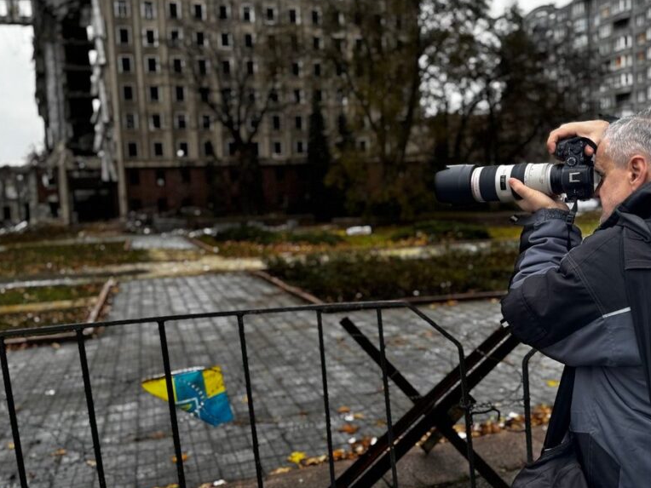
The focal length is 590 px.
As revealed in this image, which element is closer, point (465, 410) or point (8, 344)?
point (465, 410)

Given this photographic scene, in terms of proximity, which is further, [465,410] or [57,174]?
[57,174]

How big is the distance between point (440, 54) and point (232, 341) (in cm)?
2586

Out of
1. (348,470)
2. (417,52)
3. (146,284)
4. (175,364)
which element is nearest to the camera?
(348,470)

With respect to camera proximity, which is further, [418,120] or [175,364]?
[418,120]

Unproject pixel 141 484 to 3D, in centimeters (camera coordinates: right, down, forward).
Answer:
(-124, 162, 398)

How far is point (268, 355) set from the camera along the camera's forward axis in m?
7.11

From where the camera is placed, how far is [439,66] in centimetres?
3023

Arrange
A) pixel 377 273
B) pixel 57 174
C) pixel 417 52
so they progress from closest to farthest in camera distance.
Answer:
pixel 377 273, pixel 417 52, pixel 57 174

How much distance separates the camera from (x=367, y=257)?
1545 centimetres

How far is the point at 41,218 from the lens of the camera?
176 ft

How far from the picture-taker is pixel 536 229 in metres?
1.75

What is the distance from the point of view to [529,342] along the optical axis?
1547mm

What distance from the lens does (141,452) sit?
14.7 feet

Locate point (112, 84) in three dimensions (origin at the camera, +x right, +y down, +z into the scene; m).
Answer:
(-19.53, -14.59, 54.69)

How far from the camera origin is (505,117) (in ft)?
107

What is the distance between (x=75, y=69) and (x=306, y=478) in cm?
6401

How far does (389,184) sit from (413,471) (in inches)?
1087

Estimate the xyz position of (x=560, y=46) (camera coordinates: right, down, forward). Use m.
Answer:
(13.11, -11.03, 32.86)

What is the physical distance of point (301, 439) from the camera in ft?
15.0

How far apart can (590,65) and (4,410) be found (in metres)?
36.0

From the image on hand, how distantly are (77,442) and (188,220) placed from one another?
1378 inches

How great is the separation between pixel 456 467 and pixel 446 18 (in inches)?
1185
